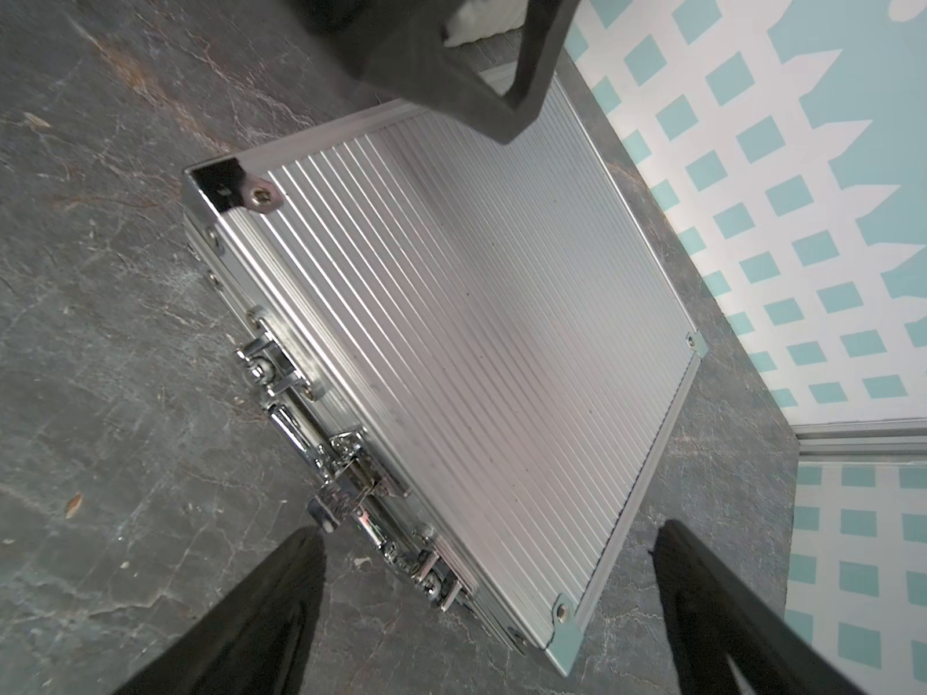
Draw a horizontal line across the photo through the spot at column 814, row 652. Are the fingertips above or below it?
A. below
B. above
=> B. above
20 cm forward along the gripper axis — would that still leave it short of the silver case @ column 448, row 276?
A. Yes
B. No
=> B. No
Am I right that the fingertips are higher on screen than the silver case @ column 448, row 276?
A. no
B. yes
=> A. no
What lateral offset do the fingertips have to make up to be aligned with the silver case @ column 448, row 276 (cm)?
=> left by 1.6 cm
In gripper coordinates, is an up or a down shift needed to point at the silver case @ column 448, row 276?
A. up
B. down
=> A. up
